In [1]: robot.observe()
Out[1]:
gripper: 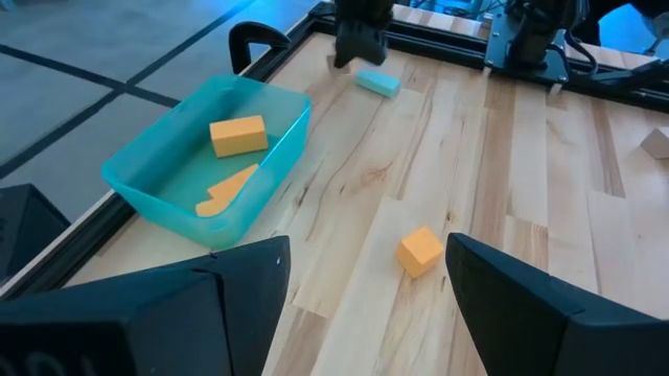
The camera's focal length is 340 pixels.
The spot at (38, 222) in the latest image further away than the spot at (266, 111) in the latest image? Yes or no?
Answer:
Yes
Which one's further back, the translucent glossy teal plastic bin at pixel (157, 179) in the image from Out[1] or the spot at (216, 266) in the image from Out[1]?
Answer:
translucent glossy teal plastic bin at pixel (157, 179) in the image from Out[1]
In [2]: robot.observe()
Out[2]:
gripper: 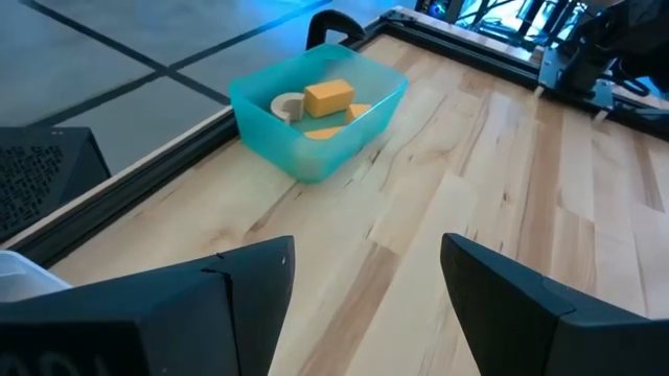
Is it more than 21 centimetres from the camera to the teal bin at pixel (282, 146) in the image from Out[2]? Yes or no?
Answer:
Yes
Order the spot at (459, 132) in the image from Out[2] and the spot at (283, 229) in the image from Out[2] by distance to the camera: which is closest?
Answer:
spot at (283, 229) in the image from Out[2]
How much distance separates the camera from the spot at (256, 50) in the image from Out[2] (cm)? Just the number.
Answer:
227
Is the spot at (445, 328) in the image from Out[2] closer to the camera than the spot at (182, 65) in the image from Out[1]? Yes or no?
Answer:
Yes
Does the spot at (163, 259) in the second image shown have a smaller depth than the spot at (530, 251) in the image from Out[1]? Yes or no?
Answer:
Yes
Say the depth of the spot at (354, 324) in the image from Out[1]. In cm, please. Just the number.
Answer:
29
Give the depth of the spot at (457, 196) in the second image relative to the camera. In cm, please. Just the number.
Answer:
38
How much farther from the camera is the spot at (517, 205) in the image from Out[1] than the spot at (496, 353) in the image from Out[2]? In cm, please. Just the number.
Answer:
30
